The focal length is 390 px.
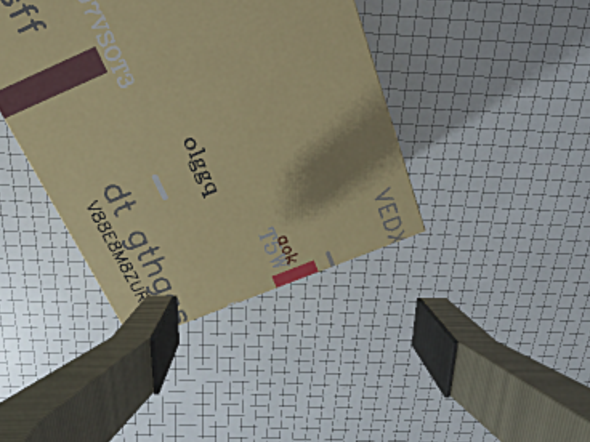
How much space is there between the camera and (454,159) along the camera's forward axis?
0.255 meters

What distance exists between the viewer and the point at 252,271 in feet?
0.527

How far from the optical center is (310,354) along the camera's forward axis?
0.929ft

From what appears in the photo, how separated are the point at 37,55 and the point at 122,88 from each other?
0.102ft

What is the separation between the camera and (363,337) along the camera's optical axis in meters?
0.283

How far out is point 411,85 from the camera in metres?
0.240

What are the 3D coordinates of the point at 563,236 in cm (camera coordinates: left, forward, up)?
(-18.0, 27.7, -1.0)

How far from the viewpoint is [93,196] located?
14.6 cm

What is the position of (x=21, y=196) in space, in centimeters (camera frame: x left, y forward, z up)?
(17.5, 23.3, 1.6)

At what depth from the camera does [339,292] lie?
27.2 centimetres

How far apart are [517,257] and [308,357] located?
161mm

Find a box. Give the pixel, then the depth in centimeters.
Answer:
[186, 96], 14.0 centimeters

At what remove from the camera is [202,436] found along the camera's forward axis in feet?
0.964

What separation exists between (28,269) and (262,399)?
0.622ft
